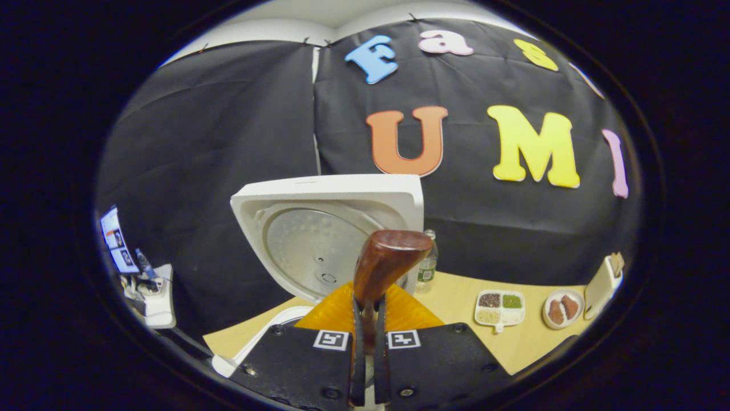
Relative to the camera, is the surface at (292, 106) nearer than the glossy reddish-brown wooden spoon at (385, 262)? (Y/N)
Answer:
N
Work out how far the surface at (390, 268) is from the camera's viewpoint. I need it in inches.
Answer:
3.1 in.
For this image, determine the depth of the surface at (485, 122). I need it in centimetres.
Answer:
Roughly 44.6 cm from the viewpoint.
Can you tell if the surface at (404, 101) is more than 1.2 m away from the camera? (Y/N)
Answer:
N
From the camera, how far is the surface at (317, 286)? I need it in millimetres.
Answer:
It's 214 mm away.
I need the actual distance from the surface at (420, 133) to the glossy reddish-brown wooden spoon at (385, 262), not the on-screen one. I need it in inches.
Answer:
24.7 in
